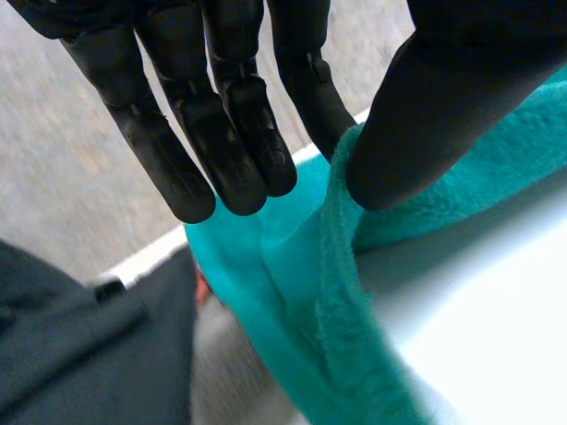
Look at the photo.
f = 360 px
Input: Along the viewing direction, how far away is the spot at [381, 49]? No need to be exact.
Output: 654 millimetres.
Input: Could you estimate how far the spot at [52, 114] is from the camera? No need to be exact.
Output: 496 millimetres.
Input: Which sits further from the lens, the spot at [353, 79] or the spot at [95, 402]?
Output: The spot at [353, 79].
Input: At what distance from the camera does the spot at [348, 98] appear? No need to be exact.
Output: 654 millimetres.
